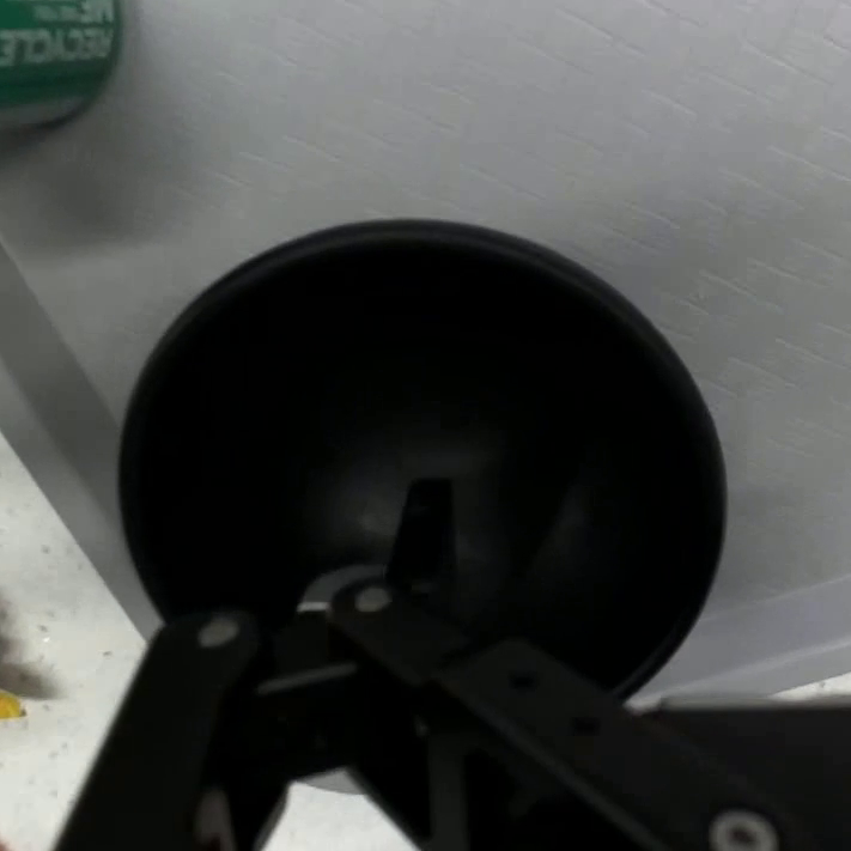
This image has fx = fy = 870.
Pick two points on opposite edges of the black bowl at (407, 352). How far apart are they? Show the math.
Real size ≈ 11.6 cm
Opposite edges: (136, 390), (723, 490)
Apparent size = √((723 - 136)² + (490 - 390)²) = 595 px
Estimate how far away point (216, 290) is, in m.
0.160
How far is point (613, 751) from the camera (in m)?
0.079
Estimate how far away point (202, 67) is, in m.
0.202
